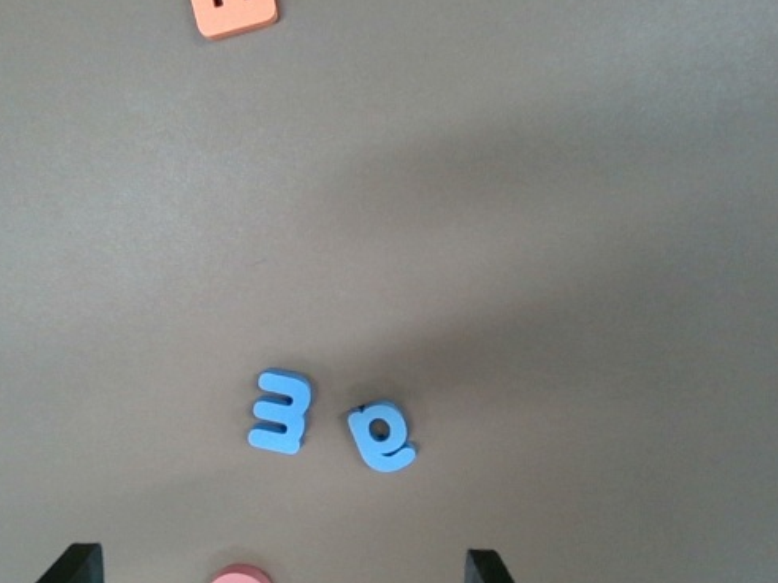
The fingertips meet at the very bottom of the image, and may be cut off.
Fingertips to the orange letter, what's the distance?
A: 43.5 cm B: 21.1 cm C: 62.4 cm D: 30.3 cm

B

